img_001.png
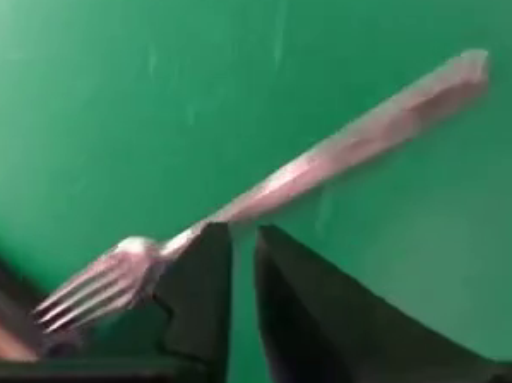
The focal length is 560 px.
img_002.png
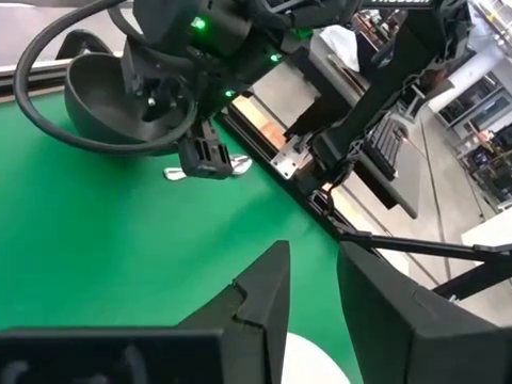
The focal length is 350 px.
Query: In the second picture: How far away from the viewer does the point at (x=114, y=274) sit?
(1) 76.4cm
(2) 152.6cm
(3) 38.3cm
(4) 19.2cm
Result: (3) 38.3cm
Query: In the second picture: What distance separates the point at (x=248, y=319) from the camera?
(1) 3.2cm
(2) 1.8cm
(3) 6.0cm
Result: (3) 6.0cm
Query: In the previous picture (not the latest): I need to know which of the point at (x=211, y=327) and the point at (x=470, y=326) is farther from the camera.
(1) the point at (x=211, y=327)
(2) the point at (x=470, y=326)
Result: (2) the point at (x=470, y=326)
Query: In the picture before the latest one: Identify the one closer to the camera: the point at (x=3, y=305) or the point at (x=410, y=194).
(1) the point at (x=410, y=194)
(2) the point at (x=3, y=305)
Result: (1) the point at (x=410, y=194)
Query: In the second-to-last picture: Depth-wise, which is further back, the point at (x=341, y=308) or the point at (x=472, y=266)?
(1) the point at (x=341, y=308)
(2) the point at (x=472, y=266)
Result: (2) the point at (x=472, y=266)
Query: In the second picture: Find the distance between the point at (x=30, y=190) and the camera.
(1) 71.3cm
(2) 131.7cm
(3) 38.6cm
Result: (3) 38.6cm
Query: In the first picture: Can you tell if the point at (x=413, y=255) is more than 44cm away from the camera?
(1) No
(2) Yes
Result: (1) No
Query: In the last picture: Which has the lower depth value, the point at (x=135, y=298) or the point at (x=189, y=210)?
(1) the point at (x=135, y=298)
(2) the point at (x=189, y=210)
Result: (1) the point at (x=135, y=298)
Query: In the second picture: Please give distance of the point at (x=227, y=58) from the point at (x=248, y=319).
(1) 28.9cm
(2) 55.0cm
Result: (1) 28.9cm
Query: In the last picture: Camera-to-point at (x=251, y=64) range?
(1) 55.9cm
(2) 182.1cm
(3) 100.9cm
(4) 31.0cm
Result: (4) 31.0cm
